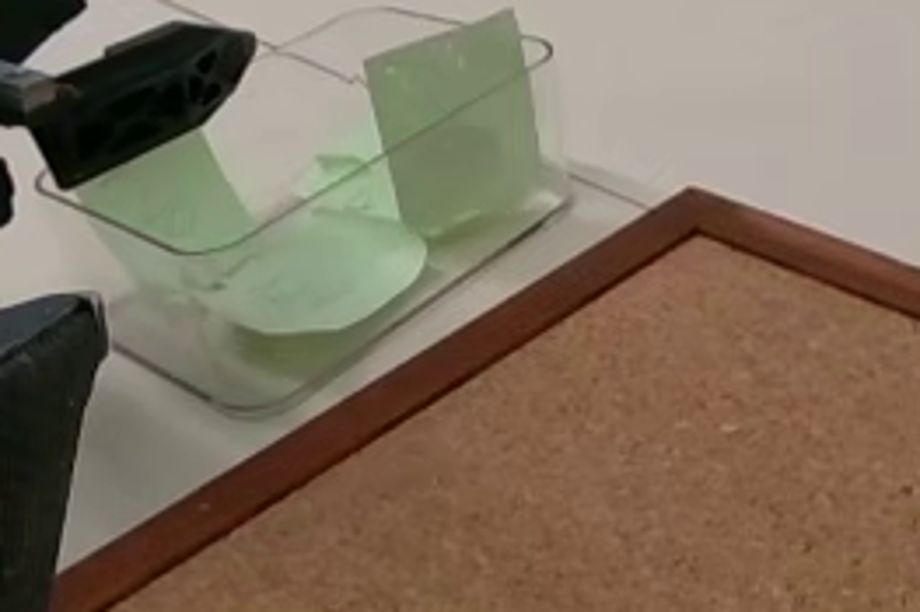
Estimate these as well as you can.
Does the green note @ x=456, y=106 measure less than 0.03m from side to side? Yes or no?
no

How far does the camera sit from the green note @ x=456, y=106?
~0.393m

